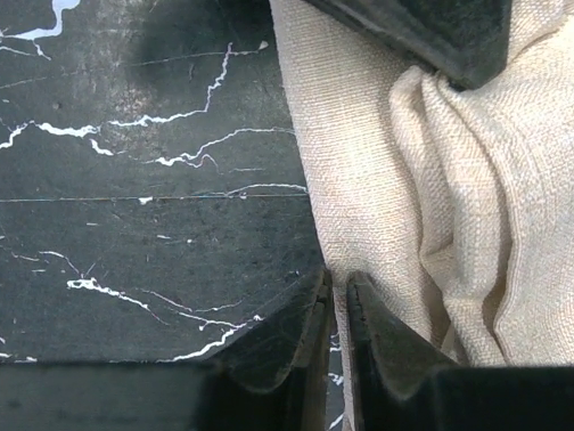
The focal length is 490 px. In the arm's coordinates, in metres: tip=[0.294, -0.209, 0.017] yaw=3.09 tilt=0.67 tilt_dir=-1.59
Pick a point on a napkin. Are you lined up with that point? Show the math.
Napkin: pixel (522, 203)
Going straight down, the gripper lands at: (338, 272)
Gap right in the image ≈ 0.045 m
Gap up in the image ≈ 0.028 m
Image right, in the arm's axes = (cos(yaw), sin(yaw)) = (cos(3.09), sin(3.09)) = (-0.999, 0.052)
Image up, in the arm's axes = (-sin(yaw), cos(yaw)) = (-0.052, -0.999)
Move = gap right × image right + gap up × image up = 0.045 × (-0.999, 0.052) + 0.028 × (-0.052, -0.999) = (-0.046, -0.026) m
Goal = tip + move = (0.294, -0.209) + (-0.046, -0.026) = (0.248, -0.235) m
Distance to move = √((-0.046)² + (-0.026)²) = 0.053 m
Lined up (within 0.02 m)? 0.053 ≥ 0.02, so no
